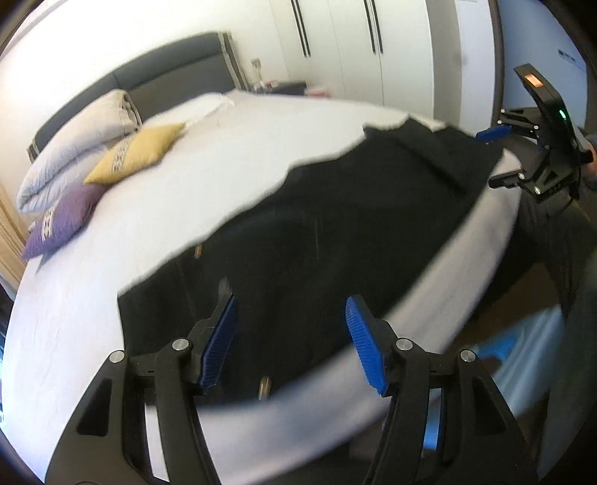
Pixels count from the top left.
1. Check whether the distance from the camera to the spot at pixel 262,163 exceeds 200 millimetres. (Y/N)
Y.
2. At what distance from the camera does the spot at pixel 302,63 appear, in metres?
About 1.828 metres.
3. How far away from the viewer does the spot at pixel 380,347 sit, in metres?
About 0.072 metres.
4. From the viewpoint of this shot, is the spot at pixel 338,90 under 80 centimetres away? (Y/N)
N.
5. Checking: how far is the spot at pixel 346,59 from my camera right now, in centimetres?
About 144.3 centimetres.
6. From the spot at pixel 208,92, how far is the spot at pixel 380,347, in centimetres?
About 217.1 centimetres.
